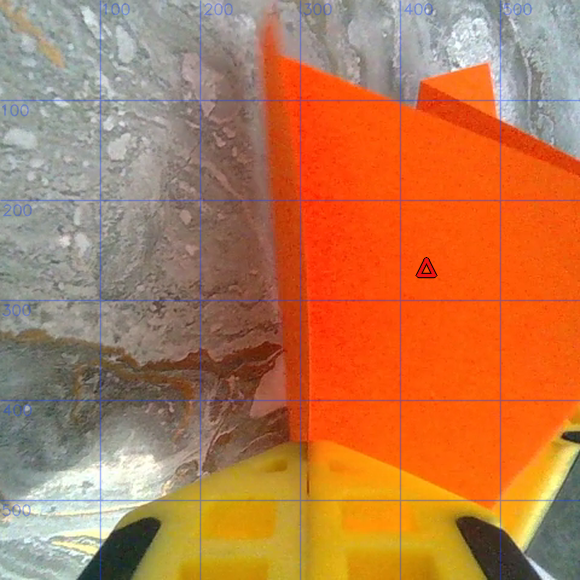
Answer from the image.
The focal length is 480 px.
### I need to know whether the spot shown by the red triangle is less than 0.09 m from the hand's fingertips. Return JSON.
{"estimate": true}

